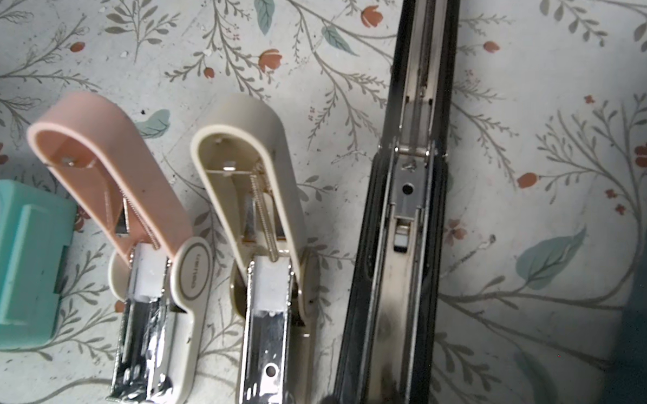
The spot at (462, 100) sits 16 cm from the camera.
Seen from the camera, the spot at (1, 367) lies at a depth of 17 cm.
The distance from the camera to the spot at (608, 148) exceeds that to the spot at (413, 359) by 3 cm.
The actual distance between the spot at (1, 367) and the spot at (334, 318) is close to 14 cm.
